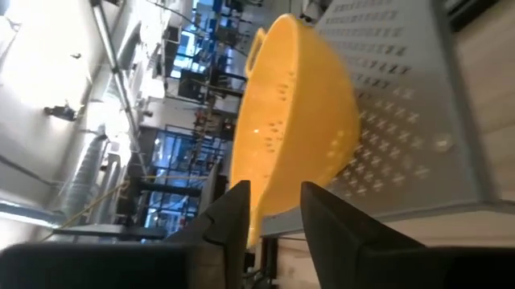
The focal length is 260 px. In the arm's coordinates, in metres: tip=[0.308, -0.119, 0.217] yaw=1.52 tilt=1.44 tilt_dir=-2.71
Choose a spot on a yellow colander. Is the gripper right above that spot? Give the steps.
Yellow colander: pixel (298, 128)
Spot straight below the gripper: (428, 214)
Offset right in the picture ≈ -0.004 m
Offset up in the picture ≈ 0.045 m
Picture right, in the arm's axes = (cos(yaw), sin(yaw)) = (cos(1.52), sin(1.52)) = (0.051, 0.999)
Picture up, in the arm's axes = (-sin(yaw), cos(yaw)) = (-0.999, 0.051)
Move = offset right × picture right + offset up × picture up = -0.004 × (0.051, 0.999) + 0.045 × (-0.999, 0.051) = (-0.045, -0.002) m
Target = tip + move = (0.308, -0.119) + (-0.045, -0.002) = (0.263, -0.121) m
Length of the move = √((-0.045)² + (-0.002)²) = 0.045 m
Lined up (within 0.02 m)? 0.045 ≥ 0.02, so no
